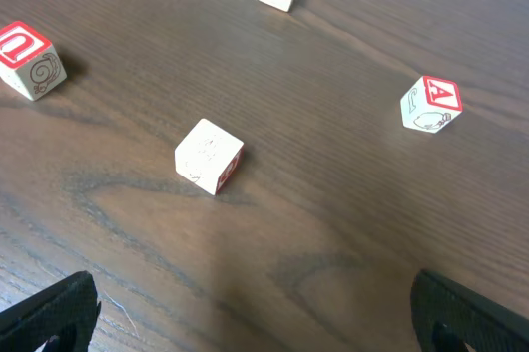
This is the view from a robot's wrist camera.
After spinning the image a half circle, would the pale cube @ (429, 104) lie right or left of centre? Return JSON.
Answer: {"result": "left"}
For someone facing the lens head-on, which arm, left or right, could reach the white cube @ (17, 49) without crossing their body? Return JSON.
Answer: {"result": "right"}
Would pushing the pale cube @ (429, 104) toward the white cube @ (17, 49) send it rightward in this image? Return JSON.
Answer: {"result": "no"}
